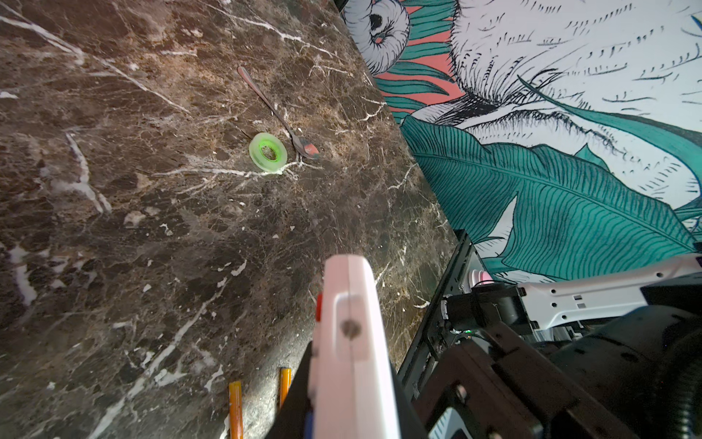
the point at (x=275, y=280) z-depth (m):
0.291
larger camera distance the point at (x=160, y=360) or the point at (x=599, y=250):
point at (x=599, y=250)
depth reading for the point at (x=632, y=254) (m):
0.551
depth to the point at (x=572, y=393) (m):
0.101
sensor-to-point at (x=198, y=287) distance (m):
0.237
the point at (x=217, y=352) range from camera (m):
0.230
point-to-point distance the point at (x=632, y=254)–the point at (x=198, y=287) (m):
0.848
